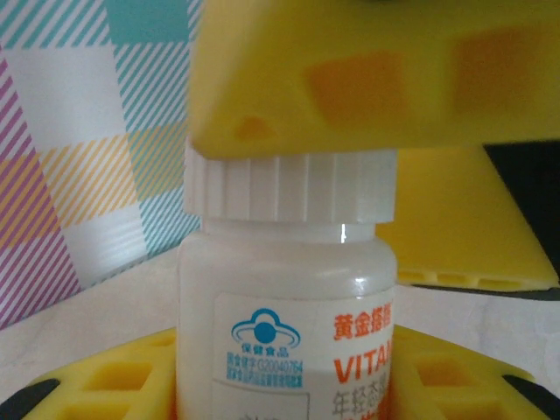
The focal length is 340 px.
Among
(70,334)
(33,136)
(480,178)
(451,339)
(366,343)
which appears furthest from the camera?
(451,339)

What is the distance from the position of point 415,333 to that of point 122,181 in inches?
15.06

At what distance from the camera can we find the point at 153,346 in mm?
73

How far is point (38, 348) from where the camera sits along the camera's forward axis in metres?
0.330

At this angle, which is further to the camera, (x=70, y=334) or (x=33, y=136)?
(x=70, y=334)

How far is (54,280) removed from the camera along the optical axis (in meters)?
0.378

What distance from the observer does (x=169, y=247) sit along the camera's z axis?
1.587 feet

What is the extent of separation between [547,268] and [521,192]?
0.066ft

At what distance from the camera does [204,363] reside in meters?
0.057

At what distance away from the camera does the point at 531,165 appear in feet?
0.296

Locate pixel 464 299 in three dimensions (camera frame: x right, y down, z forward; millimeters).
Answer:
(240, 112, 432)

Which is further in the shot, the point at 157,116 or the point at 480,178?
the point at 157,116

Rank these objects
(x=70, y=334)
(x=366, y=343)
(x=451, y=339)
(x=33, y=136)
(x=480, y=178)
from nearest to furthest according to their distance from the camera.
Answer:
1. (x=366, y=343)
2. (x=480, y=178)
3. (x=33, y=136)
4. (x=70, y=334)
5. (x=451, y=339)

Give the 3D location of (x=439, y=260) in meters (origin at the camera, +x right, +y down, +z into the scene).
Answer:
(0.045, 0.013, 0.092)

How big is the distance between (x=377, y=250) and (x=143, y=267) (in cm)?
42.5

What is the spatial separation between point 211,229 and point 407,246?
0.061 meters

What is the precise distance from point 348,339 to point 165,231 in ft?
1.456

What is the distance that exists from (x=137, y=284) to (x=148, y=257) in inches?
2.36

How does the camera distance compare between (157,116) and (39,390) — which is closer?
(39,390)

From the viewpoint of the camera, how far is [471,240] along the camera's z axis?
91mm

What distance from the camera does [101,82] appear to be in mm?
335

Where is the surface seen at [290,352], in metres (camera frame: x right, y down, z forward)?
(0.002, 0.022, 0.052)

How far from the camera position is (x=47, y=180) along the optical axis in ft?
1.094
